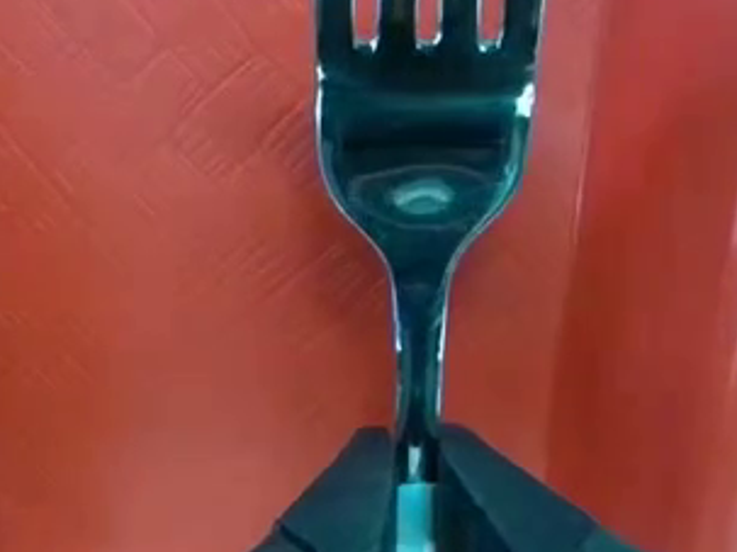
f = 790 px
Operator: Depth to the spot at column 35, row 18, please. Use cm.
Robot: 10.3
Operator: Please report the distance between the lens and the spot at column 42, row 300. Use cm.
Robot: 11.0
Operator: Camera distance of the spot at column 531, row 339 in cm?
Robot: 11.0
